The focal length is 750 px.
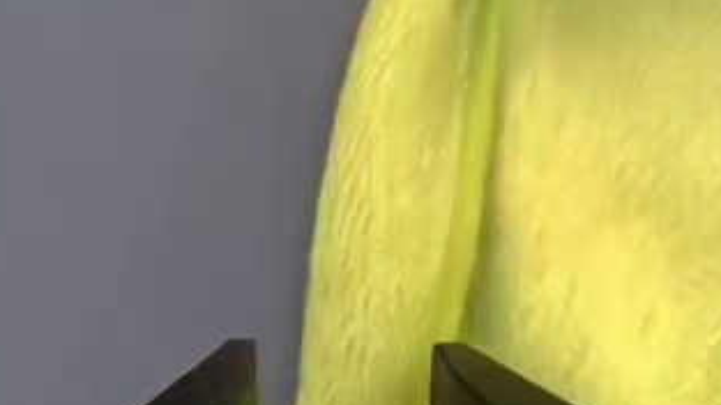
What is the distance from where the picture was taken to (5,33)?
211 mm

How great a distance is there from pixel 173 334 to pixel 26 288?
3.9 centimetres

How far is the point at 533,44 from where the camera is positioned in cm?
18.8

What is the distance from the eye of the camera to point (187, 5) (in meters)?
0.217

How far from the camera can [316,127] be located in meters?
0.195

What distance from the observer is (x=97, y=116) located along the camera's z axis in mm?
197

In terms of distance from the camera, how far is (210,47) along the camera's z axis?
0.209 meters

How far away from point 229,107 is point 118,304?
0.201 feet

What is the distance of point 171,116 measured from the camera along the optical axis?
0.197 m

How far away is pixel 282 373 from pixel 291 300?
1.8 cm

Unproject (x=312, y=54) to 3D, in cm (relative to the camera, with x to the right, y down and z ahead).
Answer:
(-1.4, -4.1, 20.8)

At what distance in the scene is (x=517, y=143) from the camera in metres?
0.177

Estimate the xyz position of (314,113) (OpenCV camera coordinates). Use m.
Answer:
(-0.013, -0.023, 0.198)

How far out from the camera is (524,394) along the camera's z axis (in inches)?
3.45

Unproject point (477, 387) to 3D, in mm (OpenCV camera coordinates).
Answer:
(13, 22, 88)
